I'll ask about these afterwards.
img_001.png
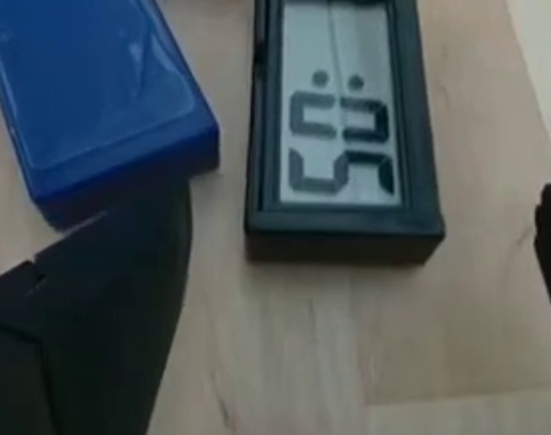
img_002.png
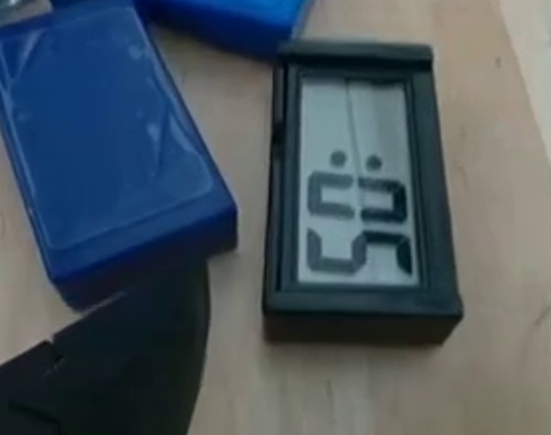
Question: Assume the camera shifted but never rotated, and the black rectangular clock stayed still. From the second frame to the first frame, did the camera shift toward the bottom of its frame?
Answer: Yes.

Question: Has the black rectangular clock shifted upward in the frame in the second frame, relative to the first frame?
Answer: No.

